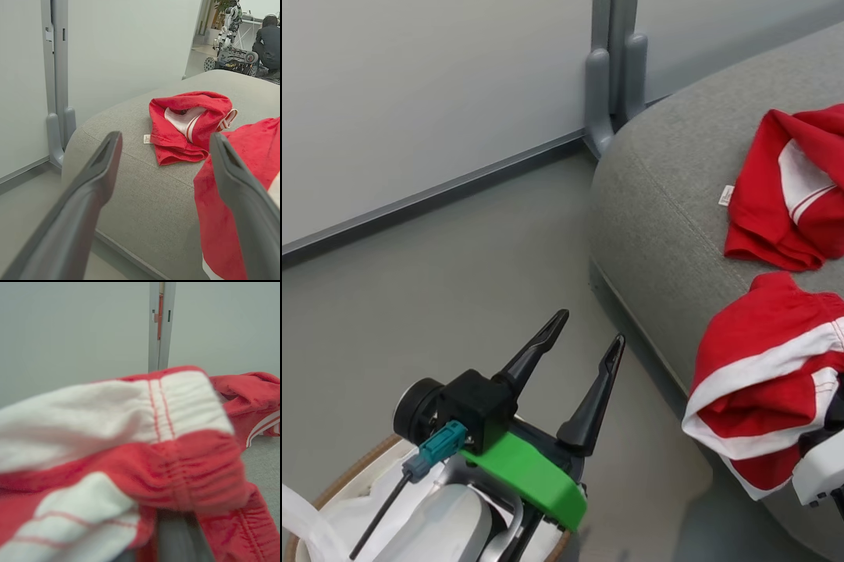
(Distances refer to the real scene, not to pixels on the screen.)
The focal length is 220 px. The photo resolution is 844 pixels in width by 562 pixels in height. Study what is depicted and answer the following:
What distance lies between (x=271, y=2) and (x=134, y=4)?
3503 millimetres

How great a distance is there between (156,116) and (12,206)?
0.545 meters

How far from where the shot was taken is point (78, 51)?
0.728 meters

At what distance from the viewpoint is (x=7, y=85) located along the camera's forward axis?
0.594m

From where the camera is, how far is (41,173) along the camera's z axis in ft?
2.732

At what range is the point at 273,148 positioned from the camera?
0.550ft

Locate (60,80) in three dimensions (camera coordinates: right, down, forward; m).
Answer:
(-0.251, -0.192, 0.725)

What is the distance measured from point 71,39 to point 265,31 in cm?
266.5

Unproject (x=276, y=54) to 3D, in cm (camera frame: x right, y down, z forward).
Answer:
(163.6, -101.9, 242.2)

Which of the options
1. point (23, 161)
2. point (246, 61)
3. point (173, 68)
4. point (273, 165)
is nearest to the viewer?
point (273, 165)

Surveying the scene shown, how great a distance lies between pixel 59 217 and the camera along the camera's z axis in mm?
69

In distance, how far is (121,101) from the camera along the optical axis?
1.019 meters

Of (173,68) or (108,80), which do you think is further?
(173,68)

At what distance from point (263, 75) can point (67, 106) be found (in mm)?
2743

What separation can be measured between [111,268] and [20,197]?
369 mm

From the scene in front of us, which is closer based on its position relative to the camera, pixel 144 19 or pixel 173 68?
pixel 144 19

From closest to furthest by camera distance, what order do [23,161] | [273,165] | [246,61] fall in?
1. [273,165]
2. [23,161]
3. [246,61]

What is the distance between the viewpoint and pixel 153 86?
3.954ft

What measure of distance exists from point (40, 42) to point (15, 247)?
1.788ft

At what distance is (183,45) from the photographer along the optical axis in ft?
4.235

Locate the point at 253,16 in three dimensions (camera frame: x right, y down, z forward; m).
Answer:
(1.899, -2.064, 3.359)

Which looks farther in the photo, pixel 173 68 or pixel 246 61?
pixel 246 61

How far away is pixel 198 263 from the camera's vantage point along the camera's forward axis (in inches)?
15.27
